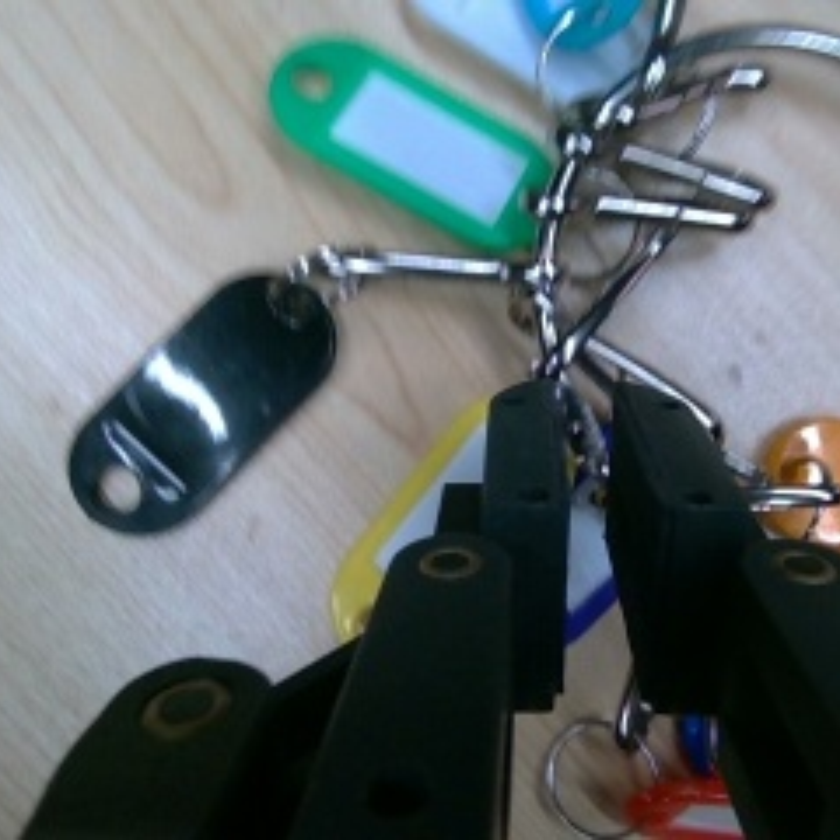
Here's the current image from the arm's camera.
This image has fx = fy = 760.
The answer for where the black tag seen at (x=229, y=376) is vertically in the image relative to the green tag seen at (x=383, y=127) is down.
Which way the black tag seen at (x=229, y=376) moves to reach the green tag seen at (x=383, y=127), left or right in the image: right.
